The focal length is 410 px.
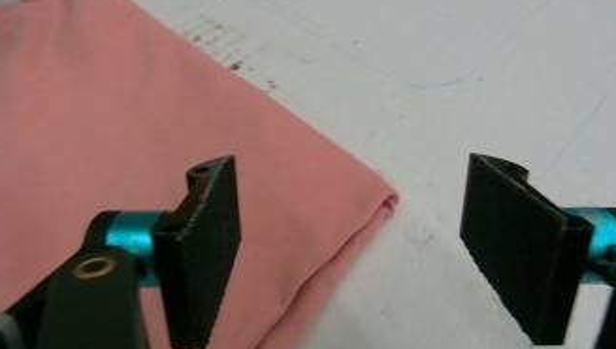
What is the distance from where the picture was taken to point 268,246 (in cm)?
19.0

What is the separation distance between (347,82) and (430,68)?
0.055 metres

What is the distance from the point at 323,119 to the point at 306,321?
0.118 m

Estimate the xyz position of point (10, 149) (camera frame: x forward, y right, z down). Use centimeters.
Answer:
(23.8, -17.3, -1.4)

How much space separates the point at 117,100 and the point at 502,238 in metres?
0.242

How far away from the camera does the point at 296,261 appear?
0.593ft

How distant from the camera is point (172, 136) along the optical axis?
0.237 m

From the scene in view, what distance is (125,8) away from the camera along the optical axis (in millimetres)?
310

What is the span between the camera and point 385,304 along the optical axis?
173 mm

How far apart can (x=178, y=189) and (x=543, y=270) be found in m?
0.178

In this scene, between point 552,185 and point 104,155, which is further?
point 104,155

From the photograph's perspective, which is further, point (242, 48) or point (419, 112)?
point (242, 48)

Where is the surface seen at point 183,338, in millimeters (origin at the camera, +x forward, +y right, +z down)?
(75, -23, 30)

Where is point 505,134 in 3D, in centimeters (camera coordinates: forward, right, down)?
(22.7, 11.0, -2.2)

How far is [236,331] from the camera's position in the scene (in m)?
0.163

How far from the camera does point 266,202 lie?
0.206 meters

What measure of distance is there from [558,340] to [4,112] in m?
0.307

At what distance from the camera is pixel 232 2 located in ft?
1.061

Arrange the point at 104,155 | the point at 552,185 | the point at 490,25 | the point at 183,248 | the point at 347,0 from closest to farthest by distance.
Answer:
1. the point at 183,248
2. the point at 552,185
3. the point at 104,155
4. the point at 490,25
5. the point at 347,0

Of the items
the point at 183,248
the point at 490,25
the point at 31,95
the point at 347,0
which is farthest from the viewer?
the point at 347,0

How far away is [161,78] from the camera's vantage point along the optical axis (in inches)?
10.58

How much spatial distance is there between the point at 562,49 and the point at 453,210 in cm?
15.6

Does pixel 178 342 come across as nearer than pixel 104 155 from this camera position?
Yes
